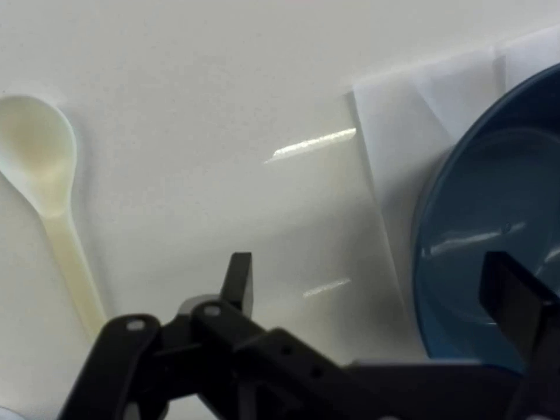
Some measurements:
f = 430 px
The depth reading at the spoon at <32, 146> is 20.0 cm.
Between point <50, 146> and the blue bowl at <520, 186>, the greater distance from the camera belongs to the blue bowl at <520, 186>.
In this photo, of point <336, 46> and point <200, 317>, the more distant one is point <336, 46>.
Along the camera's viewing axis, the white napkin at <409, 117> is 23.0 cm out.
